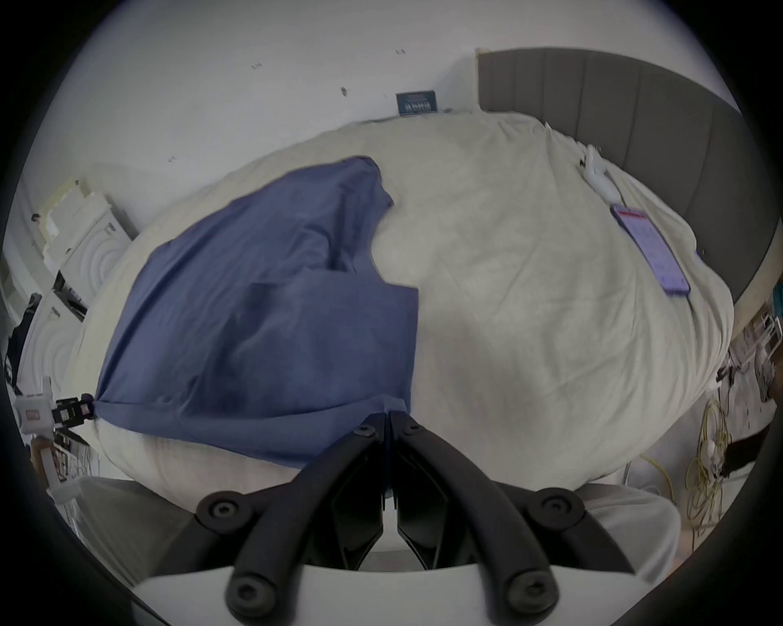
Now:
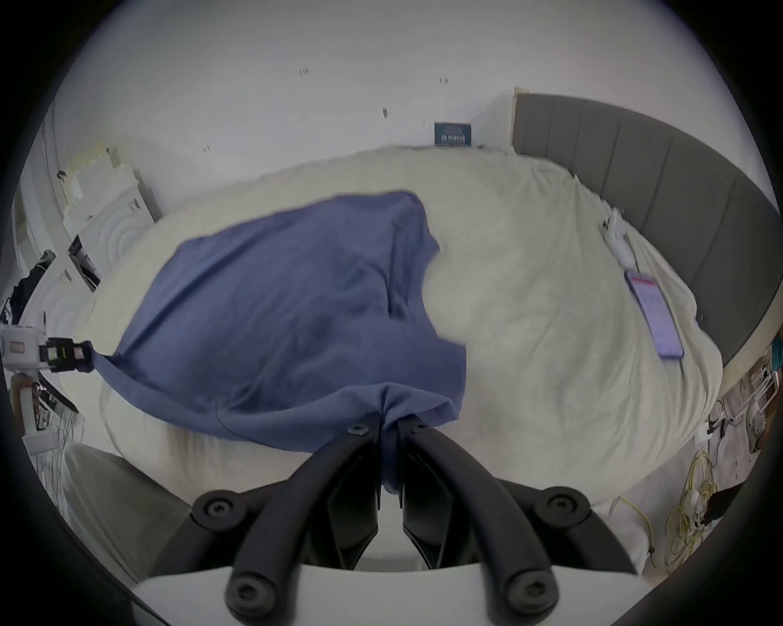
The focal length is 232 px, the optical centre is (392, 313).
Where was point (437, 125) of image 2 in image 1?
[399, 96]
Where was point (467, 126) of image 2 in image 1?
[431, 93]
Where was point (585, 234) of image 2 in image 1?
[559, 172]
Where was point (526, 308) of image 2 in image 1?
[494, 247]
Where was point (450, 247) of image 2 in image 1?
[405, 200]
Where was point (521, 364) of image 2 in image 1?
[492, 308]
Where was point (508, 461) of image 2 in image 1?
[487, 430]
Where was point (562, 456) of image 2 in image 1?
[559, 419]
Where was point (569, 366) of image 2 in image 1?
[555, 306]
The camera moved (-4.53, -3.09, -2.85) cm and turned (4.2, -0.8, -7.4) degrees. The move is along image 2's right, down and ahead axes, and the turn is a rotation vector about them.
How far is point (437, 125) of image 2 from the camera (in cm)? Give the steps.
In image 1: (399, 96)
Lens distortion: too large to triangulate
Depth by eye ≈ 83.0 cm
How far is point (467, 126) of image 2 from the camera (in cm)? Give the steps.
In image 1: (431, 93)
Lens distortion: too large to triangulate
Depth by eye ≈ 82.1 cm
